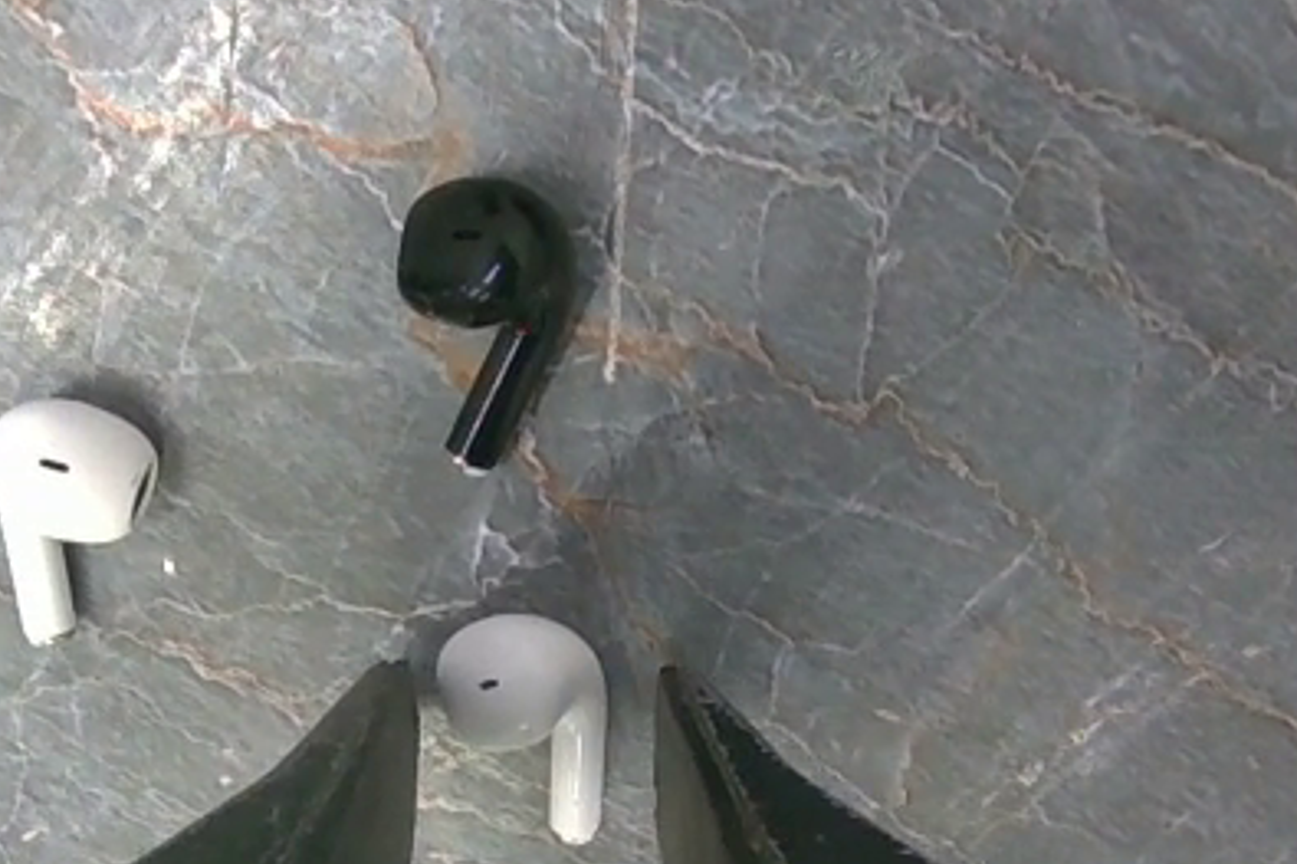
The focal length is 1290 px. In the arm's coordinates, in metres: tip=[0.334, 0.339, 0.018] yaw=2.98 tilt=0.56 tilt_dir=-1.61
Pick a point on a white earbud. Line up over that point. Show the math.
White earbud: pixel (517, 675)
Going straight down, the gripper lands at: (535, 700)
Gap right in the image ≈ -0.002 m
Gap up in the image ≈ 0.004 m
Image right, in the arm's axes = (cos(yaw), sin(yaw)) = (cos(2.98), sin(2.98)) = (-0.987, 0.161)
Image up, in the arm's axes = (-sin(yaw), cos(yaw)) = (-0.161, -0.987)
Move = gap right × image right + gap up × image up = -0.002 × (-0.987, 0.161) + 0.004 × (-0.161, -0.987) = (0.001, -0.004) m
Goal = tip + move = (0.334, 0.339) + (0.001, -0.004) = (0.335, 0.335) m
Length of the move = √(0.001² + (-0.004)²) = 0.004 m
Lined up before the move (within 0.02 m)? 0.004 < 0.02, so yes
